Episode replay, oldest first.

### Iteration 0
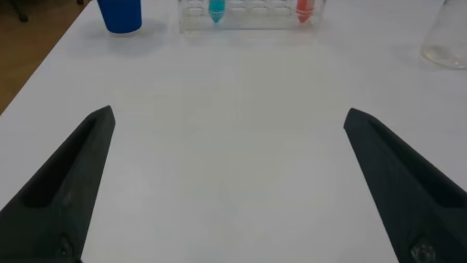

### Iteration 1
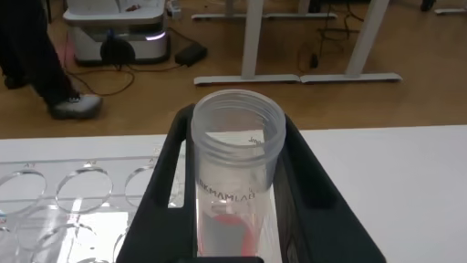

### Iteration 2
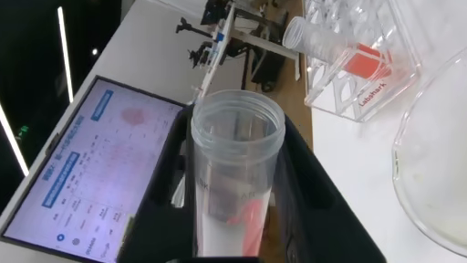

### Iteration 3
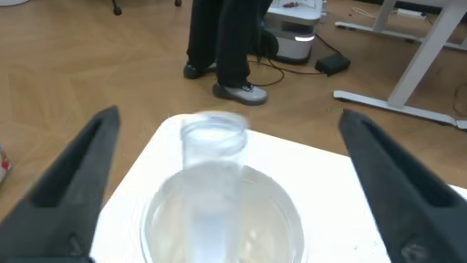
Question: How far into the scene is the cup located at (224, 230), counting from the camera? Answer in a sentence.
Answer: In camera coordinates, the cup located at (224, 230) has a depth of 14.5 cm.

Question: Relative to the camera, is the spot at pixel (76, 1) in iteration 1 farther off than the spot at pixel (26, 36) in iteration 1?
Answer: yep

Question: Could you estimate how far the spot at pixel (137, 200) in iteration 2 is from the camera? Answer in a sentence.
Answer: The camera is separated from the spot at pixel (137, 200) in iteration 2 by 283.1 cm.

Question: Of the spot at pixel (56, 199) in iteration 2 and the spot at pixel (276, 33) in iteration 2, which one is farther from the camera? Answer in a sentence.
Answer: When the spot at pixel (276, 33) in iteration 2 and the spot at pixel (56, 199) in iteration 2 are compared by camera distance, the farther is the spot at pixel (276, 33) in iteration 2.

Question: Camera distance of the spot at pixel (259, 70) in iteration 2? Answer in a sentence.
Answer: The spot at pixel (259, 70) in iteration 2 has a depth from the camera of 305.1 cm.

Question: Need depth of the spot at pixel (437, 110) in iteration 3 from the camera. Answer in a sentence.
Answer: The camera depth at the spot at pixel (437, 110) in iteration 3 is 164.1 cm.

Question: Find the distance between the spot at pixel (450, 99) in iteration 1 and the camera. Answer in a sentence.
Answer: The z-distance from the camera to the spot at pixel (450, 99) in iteration 1 is 167.4 cm.

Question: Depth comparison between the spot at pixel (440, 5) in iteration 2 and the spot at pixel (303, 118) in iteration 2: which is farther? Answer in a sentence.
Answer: In terms of distance to the camera, between the spot at pixel (440, 5) in iteration 2 and the spot at pixel (303, 118) in iteration 2 the larger belongs to the spot at pixel (303, 118) in iteration 2.

